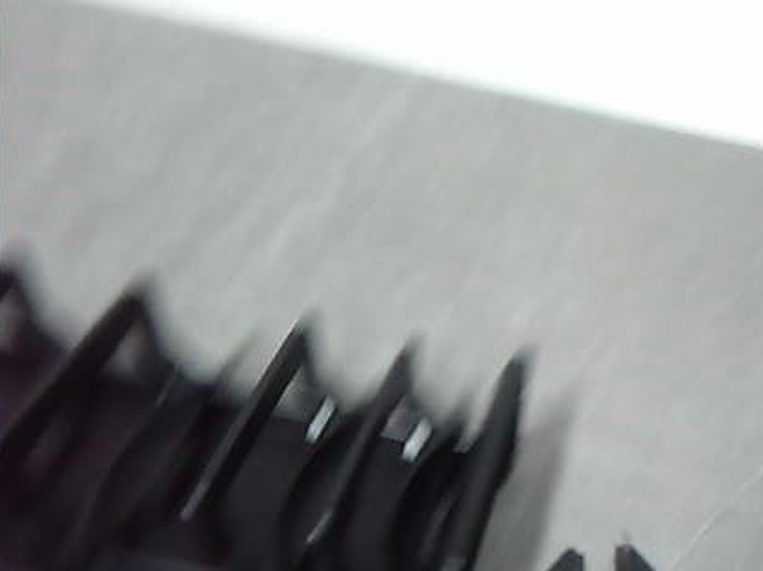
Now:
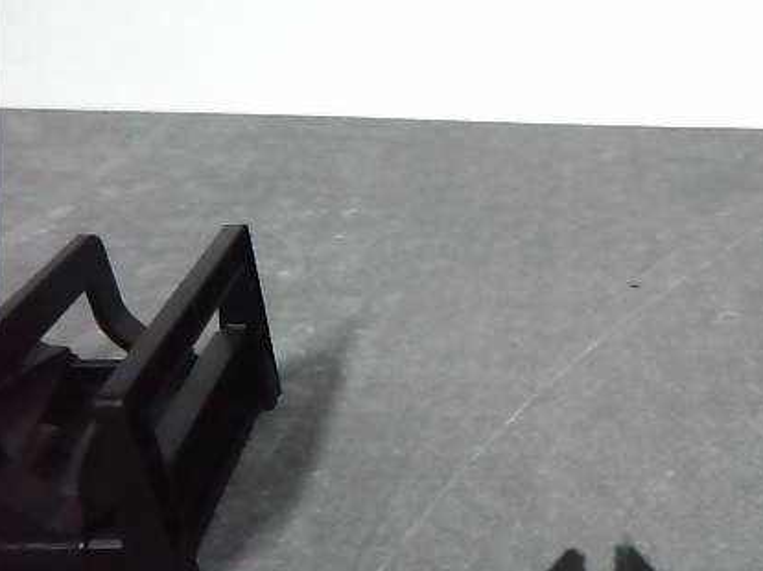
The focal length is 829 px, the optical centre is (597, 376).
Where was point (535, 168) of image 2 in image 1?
[741, 209]
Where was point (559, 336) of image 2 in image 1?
[745, 443]
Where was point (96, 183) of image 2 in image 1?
[357, 164]
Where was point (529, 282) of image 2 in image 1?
[724, 369]
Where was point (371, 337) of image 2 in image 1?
[587, 412]
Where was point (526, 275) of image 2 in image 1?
[722, 358]
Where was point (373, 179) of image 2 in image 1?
[593, 200]
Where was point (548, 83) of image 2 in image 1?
out of view
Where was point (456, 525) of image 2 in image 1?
out of view
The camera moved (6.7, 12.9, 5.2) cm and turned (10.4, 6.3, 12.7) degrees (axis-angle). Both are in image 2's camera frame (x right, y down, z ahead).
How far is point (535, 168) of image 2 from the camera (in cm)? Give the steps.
Same point in image 1: (741, 209)
Lens distortion: small
Corrected for the turn = (741, 209) rotated by (-10.4, -6.3, -12.7) degrees = (624, 345)
Shift in y = 345 − 168 = 177 px
Pixels from centre = 345 − 376 = -31 px
Depth = (focal length × move down − pixels from centre × move ahead) / shift = (829 × 12.9 − (-31) × 5.2) / 177 = (10694.1 − (-161.2)) / 177 = 10855.3 / 177 = 61.3 cm
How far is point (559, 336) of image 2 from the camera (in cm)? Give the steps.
Same point in image 1: (745, 443)
Lens distortion: small
Corrected for the turn = (745, 443) rotated by (-10.4, -6.3, -12.7) degrees = (684, 570)
Shift in y = 570 − 336 = 234 px
Pixels from centre = 570 − 376 = 194 px
Depth = (focal length × move down − pixels from centre × move ahead) / shift = (829 × 12.9 − 194 × 5.2) / 234 = (10694.1 − 1008.8) / 234 = 9685.3 / 234 = 41.4 cm
